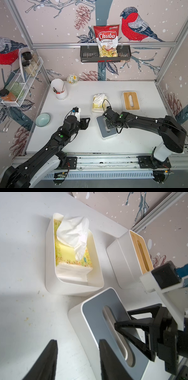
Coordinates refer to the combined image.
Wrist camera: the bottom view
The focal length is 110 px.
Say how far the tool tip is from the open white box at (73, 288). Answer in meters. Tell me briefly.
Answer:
0.127 m in a straight line.
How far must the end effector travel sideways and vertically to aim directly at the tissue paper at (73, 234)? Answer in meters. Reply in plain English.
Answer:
0.013 m to the left and 0.073 m up to line up with the tissue paper at (73, 234).
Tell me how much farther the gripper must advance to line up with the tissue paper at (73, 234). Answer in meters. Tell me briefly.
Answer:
I'd say 0.208 m.
